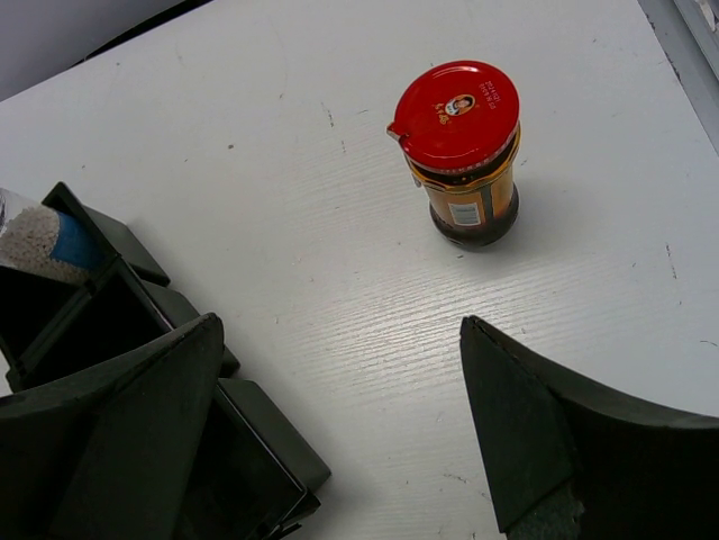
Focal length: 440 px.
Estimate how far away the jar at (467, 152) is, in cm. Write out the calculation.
Actual size ≈ 6.4 cm
Opposite edges: (414, 180), (519, 125)
Apparent size = sqrt((519 - 414)^2 + (180 - 125)^2) = 119 px
Distance = focal length * actual size / apparent size = 440 * 6.4 / 119 = 23.7 cm
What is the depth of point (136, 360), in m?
0.100
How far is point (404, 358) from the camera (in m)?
0.340
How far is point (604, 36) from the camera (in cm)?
35.9
